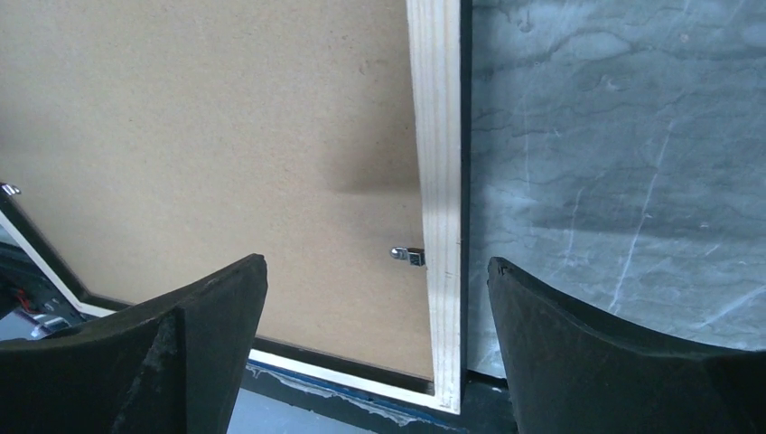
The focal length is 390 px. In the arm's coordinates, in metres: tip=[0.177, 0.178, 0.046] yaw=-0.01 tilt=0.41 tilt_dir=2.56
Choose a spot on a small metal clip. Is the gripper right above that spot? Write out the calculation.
Small metal clip: at (403, 253)
Spot straight below the gripper: (402, 215)
Gap right in the image: about 0.001 m
Gap up in the image: about -0.022 m
Image right, in the arm's axes = (cos(yaw), sin(yaw)) = (cos(-0.01), sin(-0.01)) = (1.000, -0.010)
Image up, in the arm's axes = (-sin(yaw), cos(yaw)) = (0.010, 1.000)
Move = gap right * image right + gap up * image up = 0.001 * (1.000, -0.010) + (-0.022) * (0.010, 1.000) = (0.001, -0.022) m
New position = tip + move = (0.177, 0.178) + (0.001, -0.022) = (0.178, 0.156) m
Length of the move = sqrt(0.001^2 + (-0.022)^2) = 0.022 m
Lined up (within 0.02 m)? 0.022 >= 0.02, so no
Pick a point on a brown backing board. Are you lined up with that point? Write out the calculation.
Brown backing board: at (209, 121)
Spot straight below the gripper: (402, 215)
Gap right in the image: about -0.092 m
Gap up in the image: about 0.032 m
Image right, in the arm's axes = (cos(yaw), sin(yaw)) = (cos(-0.01), sin(-0.01)) = (1.000, -0.010)
Image up, in the arm's axes = (-sin(yaw), cos(yaw)) = (0.010, 1.000)
Move = gap right * image right + gap up * image up = -0.092 * (1.000, -0.010) + 0.032 * (0.010, 1.000) = (-0.092, 0.033) m
New position = tip + move = (0.177, 0.178) + (-0.092, 0.033) = (0.085, 0.211) m
Length of the move = sqrt((-0.092)^2 + 0.033^2) = 0.098 m
Lined up (within 0.02 m)? 0.098 >= 0.02, so no
